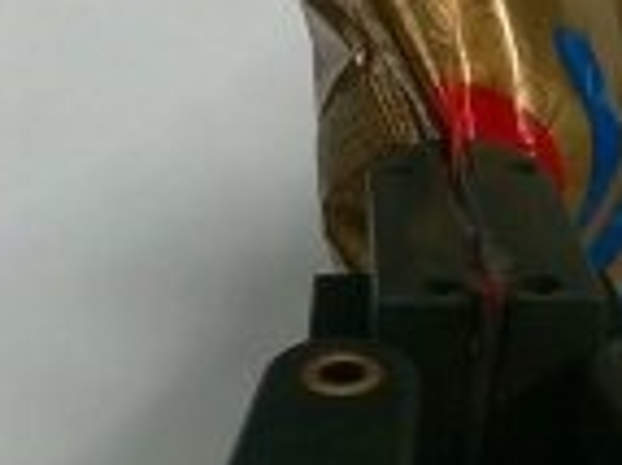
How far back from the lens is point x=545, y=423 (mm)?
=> 82
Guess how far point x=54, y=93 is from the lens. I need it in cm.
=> 23.2
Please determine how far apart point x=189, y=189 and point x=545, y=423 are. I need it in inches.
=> 5.7
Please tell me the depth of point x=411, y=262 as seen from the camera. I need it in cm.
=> 8.5
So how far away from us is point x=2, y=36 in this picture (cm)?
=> 24.2
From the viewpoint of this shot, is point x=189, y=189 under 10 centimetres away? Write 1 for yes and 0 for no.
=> 0
